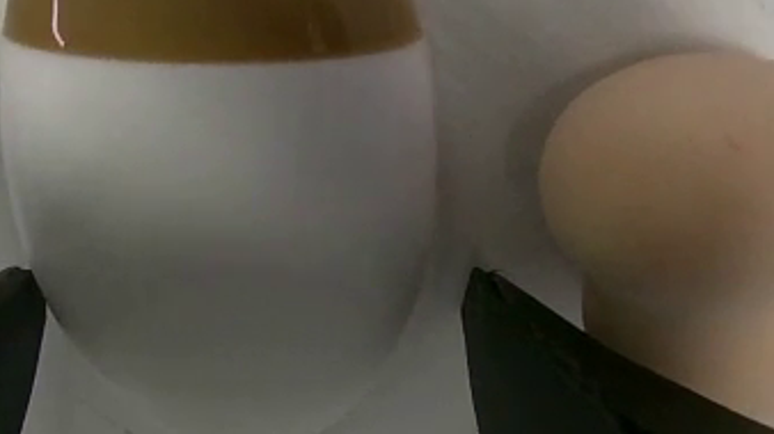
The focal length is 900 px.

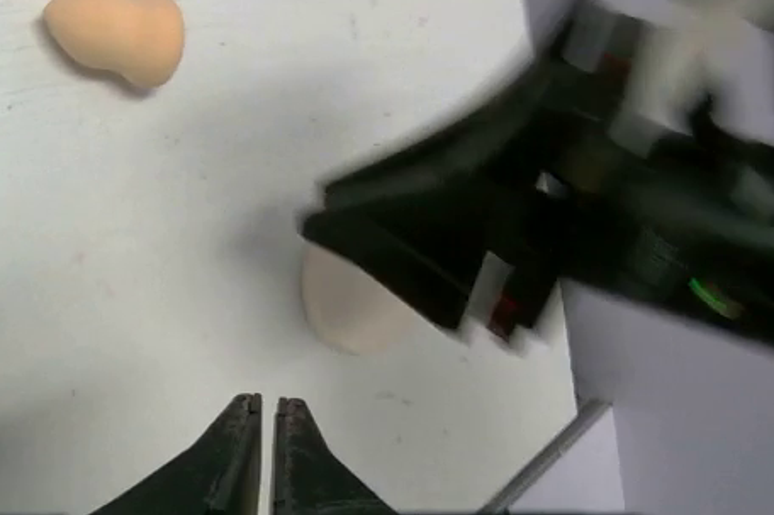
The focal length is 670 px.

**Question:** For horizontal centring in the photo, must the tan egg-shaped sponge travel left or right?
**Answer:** right

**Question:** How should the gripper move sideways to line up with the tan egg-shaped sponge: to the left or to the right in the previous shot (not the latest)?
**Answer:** right

